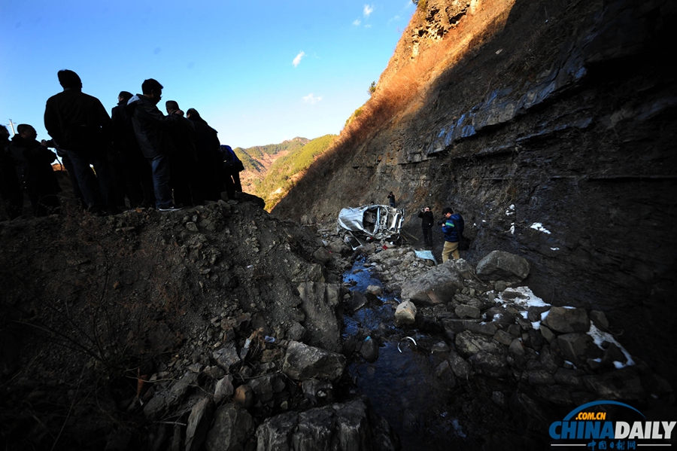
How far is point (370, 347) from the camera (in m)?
3.86
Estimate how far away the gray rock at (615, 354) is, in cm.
282.0
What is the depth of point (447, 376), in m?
3.35
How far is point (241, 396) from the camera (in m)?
2.61
